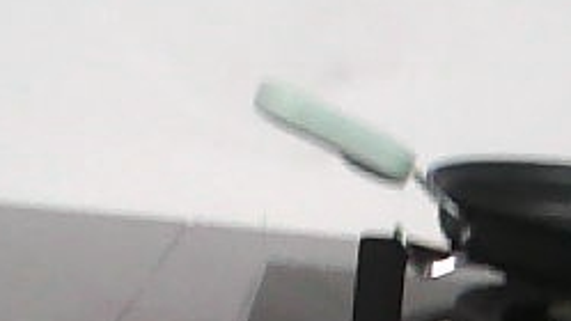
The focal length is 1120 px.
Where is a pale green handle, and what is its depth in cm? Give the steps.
Position in the image: (381, 154)
Edge pixels: (257, 90), (413, 173)
Span in the image = sqrt((413 - 257)^2 + (173 - 90)^2) = 177 px
Actual span: about 6.5 cm
Distance from the camera = focal length * actual span / span in the image = 1120 * 6.5 / 177 = 41.1 cm
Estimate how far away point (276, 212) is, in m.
0.74
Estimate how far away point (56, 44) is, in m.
0.70
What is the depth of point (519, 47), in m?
0.71
